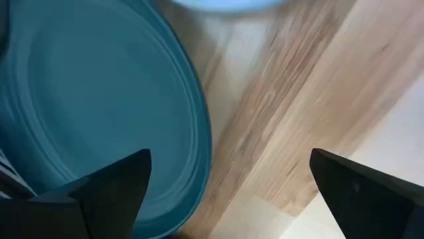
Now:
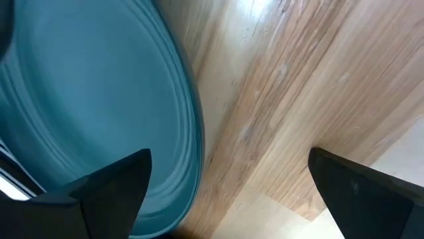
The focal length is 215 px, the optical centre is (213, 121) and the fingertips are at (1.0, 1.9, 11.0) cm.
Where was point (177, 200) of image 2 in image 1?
[182, 203]
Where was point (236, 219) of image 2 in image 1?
[231, 219]
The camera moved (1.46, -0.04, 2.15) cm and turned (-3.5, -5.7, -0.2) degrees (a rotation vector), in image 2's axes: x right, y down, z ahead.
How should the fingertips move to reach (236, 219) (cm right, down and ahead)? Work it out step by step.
Same point in image 1: (231, 219)
Lens distortion: small
With the camera's turn undone = (231, 219) rotated by (3.5, 5.7, 0.2) degrees = (252, 205)
Parallax in x = 252 - 236 = 16 px
Pixels from centre = 252 - 213 = 39 px
Depth = (focal length * move right - pixels from centre * move ahead) / parallax = (215 * 1.46 - 39 * 2.15) / 16 = (313.9 - 83.85) / 16 = 230.05 / 16 = 14.4 cm
Right of the camera = (x - centre x) * depth / focal length = (236 - 213) * 14.4 / 215 = 1.5 cm
Down from the camera = (y - centre y) * depth / focal length = (219 - 121) * 14.4 / 215 = 6.6 cm
Offset = (right, down, depth) - fingertips = (1.5, 6.6, 14.4) - (1.0, 1.9, 11.0) = (0.5, 4.7, 3.4) cm
Between the fingers? no
